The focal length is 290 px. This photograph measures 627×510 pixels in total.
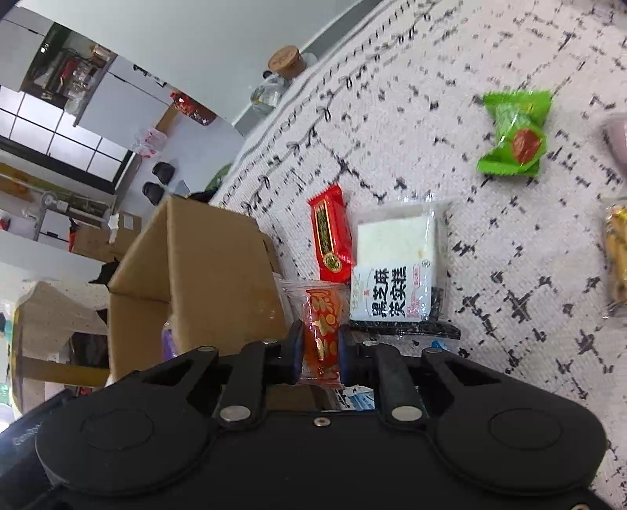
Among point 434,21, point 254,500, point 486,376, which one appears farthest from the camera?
point 434,21

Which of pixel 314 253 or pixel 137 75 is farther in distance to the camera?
pixel 137 75

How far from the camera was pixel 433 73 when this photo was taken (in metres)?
0.17

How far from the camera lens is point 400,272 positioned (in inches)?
5.66

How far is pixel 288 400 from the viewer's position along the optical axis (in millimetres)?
145

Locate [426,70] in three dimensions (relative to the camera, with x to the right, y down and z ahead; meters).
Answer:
(0.079, -0.142, 0.178)

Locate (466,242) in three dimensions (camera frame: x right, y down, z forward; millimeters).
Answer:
(80, -9, 149)

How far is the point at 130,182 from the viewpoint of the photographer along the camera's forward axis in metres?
2.19

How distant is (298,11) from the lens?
2.839ft

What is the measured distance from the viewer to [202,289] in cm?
15.1

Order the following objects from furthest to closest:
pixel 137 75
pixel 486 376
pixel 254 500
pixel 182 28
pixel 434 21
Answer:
pixel 137 75
pixel 182 28
pixel 434 21
pixel 486 376
pixel 254 500

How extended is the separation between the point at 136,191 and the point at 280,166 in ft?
7.53

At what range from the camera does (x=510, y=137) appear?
120 mm

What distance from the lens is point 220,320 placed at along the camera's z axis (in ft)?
0.49

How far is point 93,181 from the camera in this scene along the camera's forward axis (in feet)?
7.35

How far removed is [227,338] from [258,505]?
0.396 ft

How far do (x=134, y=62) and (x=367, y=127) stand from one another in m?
1.09

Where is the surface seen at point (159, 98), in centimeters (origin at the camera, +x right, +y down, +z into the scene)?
(-124.6, -122.5, 174.6)

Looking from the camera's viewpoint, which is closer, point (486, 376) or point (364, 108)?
point (486, 376)

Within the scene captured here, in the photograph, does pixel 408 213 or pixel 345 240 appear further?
pixel 345 240

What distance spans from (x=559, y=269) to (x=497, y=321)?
44mm

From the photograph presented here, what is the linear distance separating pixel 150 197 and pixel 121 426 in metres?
1.83

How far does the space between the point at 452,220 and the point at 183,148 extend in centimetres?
182.0
